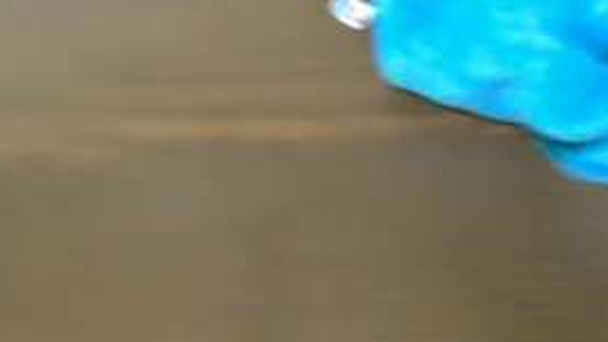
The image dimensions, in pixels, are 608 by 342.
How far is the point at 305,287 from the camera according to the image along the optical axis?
26.1cm

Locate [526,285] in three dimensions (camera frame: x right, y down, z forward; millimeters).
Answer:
(76, 40, 257)

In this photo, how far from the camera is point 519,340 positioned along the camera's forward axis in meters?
0.242

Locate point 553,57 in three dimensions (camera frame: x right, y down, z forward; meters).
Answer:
(0.091, -0.042, 0.287)

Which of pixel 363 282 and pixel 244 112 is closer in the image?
pixel 363 282

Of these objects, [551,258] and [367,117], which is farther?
[367,117]

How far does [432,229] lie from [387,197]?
0.89 inches

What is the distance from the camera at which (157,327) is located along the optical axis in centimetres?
25.3

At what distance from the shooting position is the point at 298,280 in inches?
10.39

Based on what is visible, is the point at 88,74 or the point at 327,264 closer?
the point at 327,264

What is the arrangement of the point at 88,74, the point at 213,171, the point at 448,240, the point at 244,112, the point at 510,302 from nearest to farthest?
the point at 510,302
the point at 448,240
the point at 213,171
the point at 244,112
the point at 88,74

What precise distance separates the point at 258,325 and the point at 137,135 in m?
0.119

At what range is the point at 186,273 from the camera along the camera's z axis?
0.269 meters

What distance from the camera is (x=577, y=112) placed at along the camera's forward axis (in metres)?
0.270

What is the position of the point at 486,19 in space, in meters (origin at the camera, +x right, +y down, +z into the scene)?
(0.071, -0.060, 0.305)

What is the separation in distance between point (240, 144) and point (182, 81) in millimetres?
56

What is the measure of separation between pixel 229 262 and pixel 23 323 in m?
0.080

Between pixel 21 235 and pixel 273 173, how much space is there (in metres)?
0.108

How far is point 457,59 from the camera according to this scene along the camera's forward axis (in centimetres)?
30.1

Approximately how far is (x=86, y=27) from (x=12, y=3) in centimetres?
6.1

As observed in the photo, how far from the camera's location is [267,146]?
0.315 meters

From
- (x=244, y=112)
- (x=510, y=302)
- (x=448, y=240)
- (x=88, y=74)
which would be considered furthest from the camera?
(x=88, y=74)

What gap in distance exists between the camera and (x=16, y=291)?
0.877 feet
